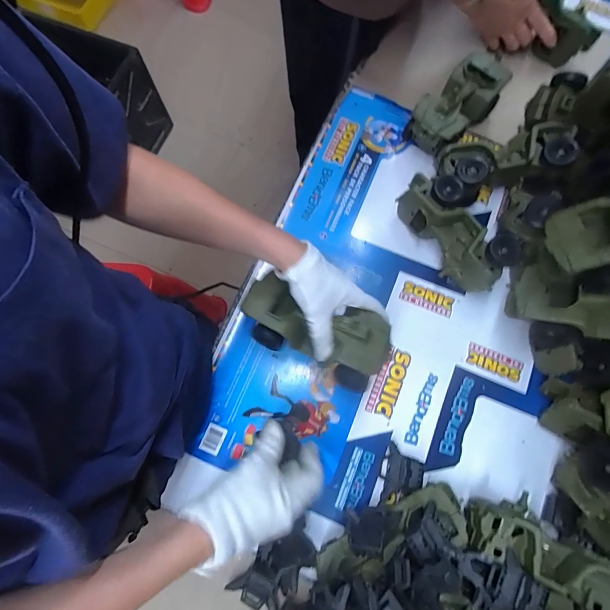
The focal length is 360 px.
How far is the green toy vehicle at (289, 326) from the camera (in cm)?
43.0
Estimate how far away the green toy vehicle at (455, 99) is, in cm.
58.1
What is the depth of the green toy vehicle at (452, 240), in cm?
52.2
